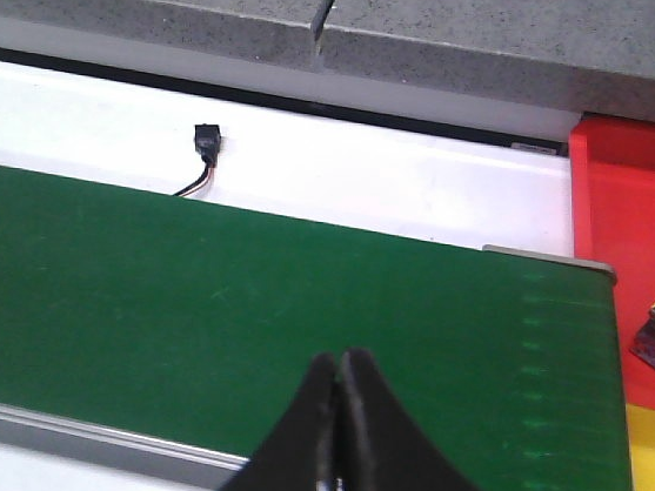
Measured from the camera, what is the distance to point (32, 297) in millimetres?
328

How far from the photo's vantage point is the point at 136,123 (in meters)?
0.52

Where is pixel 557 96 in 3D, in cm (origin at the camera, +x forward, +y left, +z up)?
(44.5, -17.8, 11.5)

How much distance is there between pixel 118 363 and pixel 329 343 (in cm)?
11.0

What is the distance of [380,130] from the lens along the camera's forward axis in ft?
1.70

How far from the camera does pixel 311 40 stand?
17.95 inches

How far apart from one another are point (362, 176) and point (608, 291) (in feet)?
0.71

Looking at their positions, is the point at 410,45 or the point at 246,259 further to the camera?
the point at 410,45

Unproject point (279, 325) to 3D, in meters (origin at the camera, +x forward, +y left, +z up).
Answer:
(0.319, 0.026, -0.044)

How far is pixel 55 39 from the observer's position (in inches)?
21.45

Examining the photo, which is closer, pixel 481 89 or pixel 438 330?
pixel 438 330

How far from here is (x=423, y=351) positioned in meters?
0.31

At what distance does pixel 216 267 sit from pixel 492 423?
17.3cm

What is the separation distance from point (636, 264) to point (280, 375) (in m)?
0.28

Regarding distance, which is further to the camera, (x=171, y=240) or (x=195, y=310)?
(x=171, y=240)

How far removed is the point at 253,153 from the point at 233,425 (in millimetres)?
271

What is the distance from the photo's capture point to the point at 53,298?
0.33 m

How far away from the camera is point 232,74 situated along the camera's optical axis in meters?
0.53

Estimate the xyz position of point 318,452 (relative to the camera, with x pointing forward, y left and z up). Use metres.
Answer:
(0.078, 0.001, -0.028)

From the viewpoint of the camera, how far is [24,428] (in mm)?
301

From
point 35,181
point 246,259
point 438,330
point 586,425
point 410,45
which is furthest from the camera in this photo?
point 410,45

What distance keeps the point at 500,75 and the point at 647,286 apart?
188 millimetres

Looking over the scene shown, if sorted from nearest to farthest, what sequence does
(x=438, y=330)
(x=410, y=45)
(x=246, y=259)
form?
(x=438, y=330)
(x=246, y=259)
(x=410, y=45)
